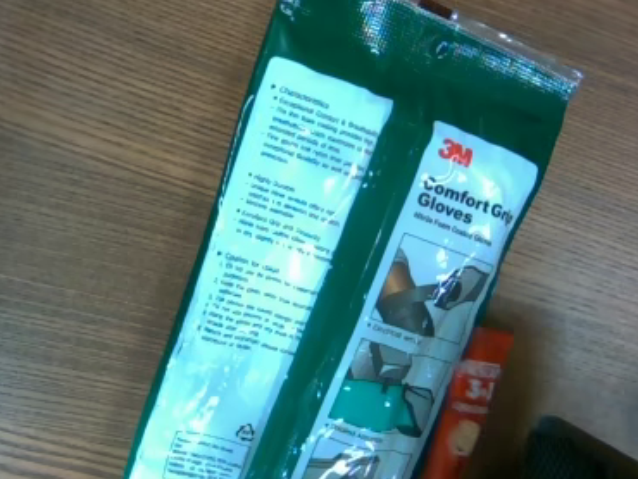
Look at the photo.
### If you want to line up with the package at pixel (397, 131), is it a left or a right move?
Easy: right.

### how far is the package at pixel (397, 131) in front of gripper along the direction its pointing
152 millimetres from the fingertips.

